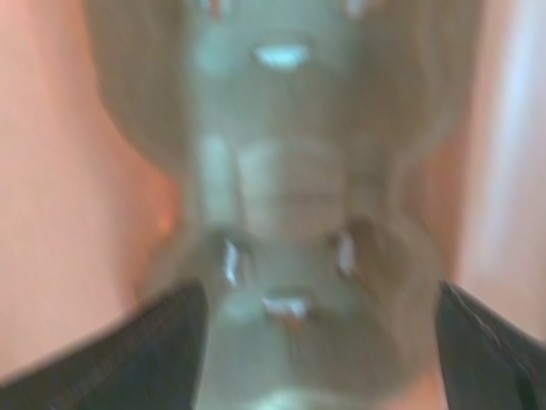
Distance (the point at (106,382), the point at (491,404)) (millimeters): 61
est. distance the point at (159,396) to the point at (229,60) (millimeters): 84
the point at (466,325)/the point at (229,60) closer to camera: point at (466,325)
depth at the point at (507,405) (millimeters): 90
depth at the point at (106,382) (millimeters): 89
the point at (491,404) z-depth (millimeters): 98
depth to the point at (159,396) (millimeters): 115
